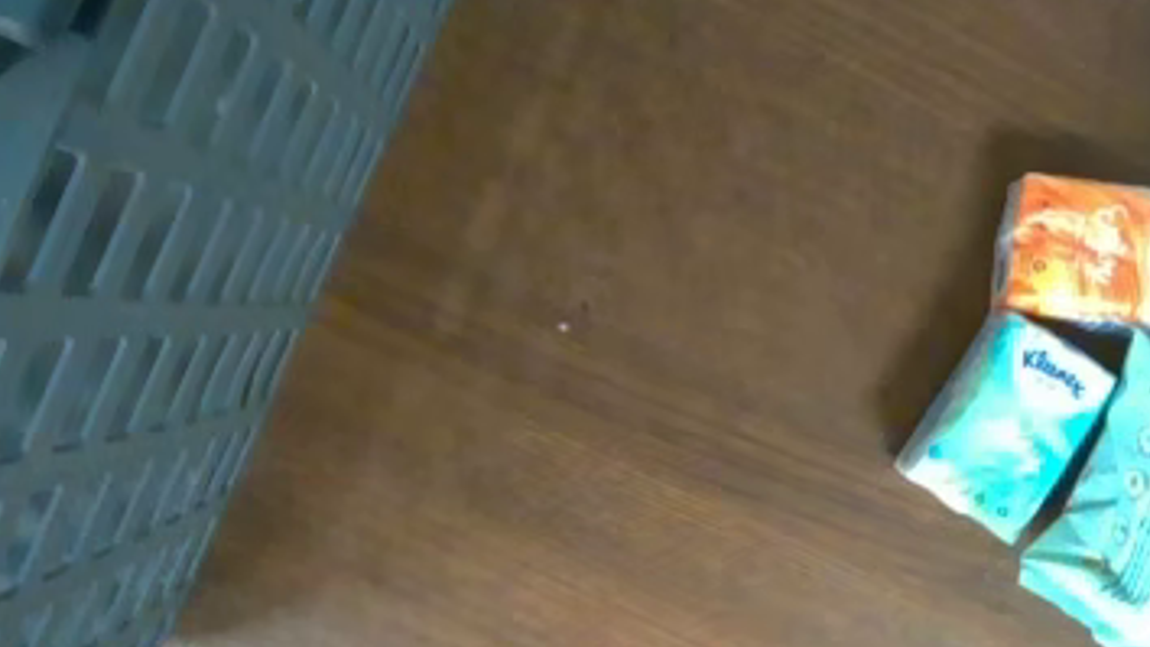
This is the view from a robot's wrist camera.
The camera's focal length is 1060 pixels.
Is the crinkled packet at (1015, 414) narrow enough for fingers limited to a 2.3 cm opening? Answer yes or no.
no

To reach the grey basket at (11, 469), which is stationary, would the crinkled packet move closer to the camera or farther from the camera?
closer

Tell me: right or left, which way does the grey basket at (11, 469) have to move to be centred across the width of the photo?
right

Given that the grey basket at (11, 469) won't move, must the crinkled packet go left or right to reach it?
left

